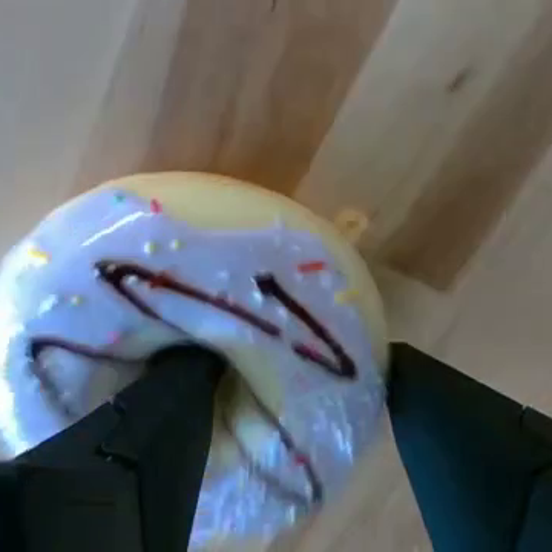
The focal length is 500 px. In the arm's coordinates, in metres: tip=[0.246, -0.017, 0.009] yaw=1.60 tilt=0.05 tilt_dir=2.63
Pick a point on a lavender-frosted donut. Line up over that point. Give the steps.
Lavender-frosted donut: at (186, 322)
Spot straight below the gripper: (310, 367)
Gap right in the picture ≈ -0.023 m
Gap up in the picture ≈ 0.018 m
Picture right, in the arm's axes = (cos(yaw), sin(yaw)) = (cos(1.60), sin(1.60)) = (-0.029, 1.000)
Picture up, in the arm's axes = (-sin(yaw), cos(yaw)) = (-1.000, -0.029)
Move = gap right · picture right + gap up · picture up = -0.023 · (-0.029, 1.000) + 0.018 · (-1.000, -0.029) = (-0.017, -0.024) m
Target = tip + move = (0.246, -0.017) + (-0.017, -0.024) = (0.229, -0.041) m
Length of the move = √((-0.017)² + (-0.024)²) = 0.029 m
Lined up before moving (within 0.02 m)? 0.029 ≥ 0.02, so no
